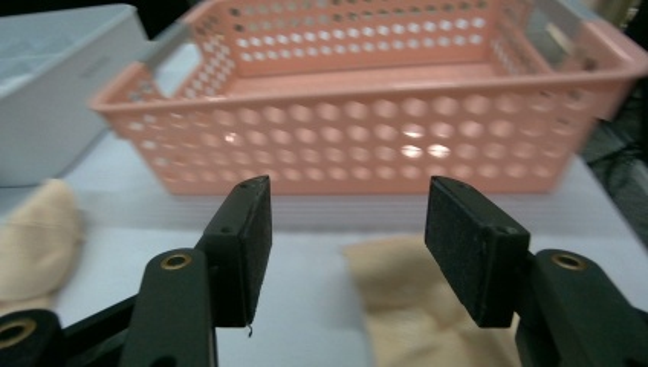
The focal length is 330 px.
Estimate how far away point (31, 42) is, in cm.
42.9
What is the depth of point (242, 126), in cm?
19.2
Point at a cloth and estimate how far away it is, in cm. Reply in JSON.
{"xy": [396, 305], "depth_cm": 16.7}
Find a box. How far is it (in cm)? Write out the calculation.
Pixel: (396, 138)
Endpoints: (95, 97), (621, 97)
Span in the image = 621 - 95 = 526 px
Physical span: about 28.6 cm
Depth = focal length * physical span / span in the image = 330 * 28.6 / 526 = 17.9 cm
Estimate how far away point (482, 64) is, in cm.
32.9
